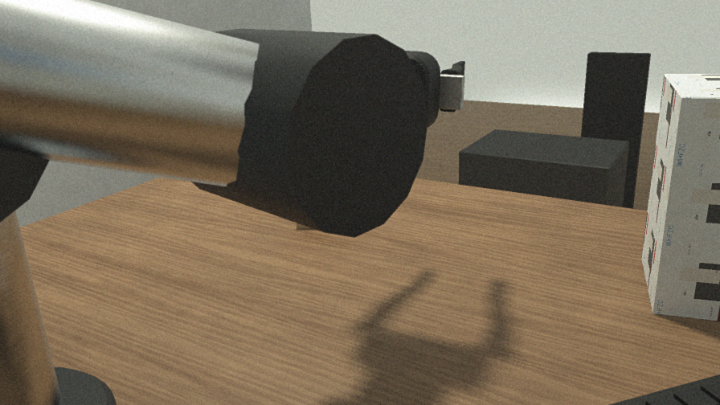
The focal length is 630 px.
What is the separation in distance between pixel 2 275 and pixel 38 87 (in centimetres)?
9.7

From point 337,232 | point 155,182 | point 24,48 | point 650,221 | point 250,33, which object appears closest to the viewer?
point 24,48

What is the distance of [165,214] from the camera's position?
2.326 feet

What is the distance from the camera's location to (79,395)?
343 mm

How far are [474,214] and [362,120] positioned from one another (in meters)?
0.412

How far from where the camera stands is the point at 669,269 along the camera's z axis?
44.8 centimetres

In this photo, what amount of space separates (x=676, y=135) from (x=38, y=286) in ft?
1.724

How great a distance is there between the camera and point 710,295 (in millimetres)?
445

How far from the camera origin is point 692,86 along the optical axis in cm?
44.0

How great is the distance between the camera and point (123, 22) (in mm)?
252

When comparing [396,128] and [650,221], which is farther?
[650,221]

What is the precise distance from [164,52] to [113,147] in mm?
44

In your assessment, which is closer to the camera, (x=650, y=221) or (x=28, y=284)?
(x=28, y=284)

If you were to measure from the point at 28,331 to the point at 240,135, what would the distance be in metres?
0.140

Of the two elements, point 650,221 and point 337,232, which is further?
point 650,221

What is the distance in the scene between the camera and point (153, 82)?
250 mm

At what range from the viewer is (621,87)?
240.4cm

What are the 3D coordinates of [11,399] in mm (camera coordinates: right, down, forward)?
(-161, 91, 289)

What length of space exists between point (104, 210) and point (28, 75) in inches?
20.88

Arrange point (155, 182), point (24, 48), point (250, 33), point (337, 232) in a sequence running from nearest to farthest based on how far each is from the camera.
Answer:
point (24, 48)
point (337, 232)
point (250, 33)
point (155, 182)

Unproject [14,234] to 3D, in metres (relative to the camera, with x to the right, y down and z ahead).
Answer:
(-0.159, 0.015, 0.287)

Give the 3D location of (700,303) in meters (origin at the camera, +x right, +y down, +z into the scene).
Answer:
(0.245, 0.072, 0.449)

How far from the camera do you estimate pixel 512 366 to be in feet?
1.344
